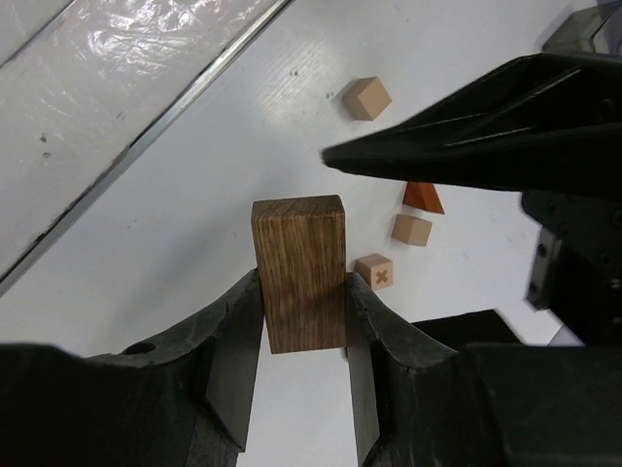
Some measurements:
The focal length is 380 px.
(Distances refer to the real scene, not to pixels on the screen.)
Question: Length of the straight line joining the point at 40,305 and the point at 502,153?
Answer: ~35.5cm

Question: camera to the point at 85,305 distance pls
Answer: ~32.3cm

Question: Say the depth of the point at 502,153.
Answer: ~9.9cm

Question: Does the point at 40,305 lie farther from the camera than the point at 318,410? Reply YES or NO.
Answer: NO

